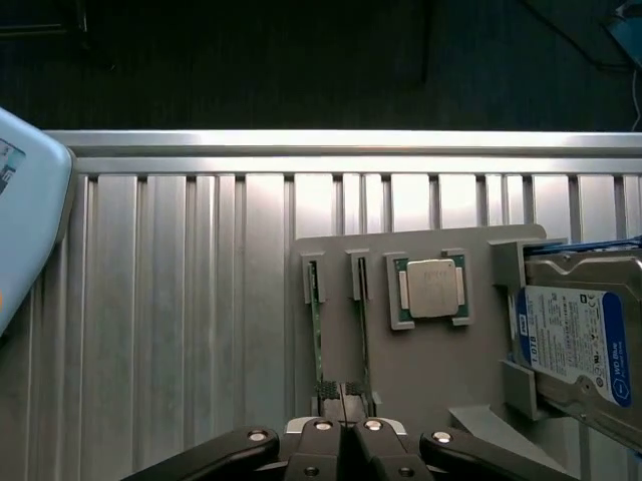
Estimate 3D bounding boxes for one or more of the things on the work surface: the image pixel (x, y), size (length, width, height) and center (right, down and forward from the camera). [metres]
gray plastic holder: [519, 382], [0.034, 0.008, 0.040], [0.147, 0.110, 0.293] m

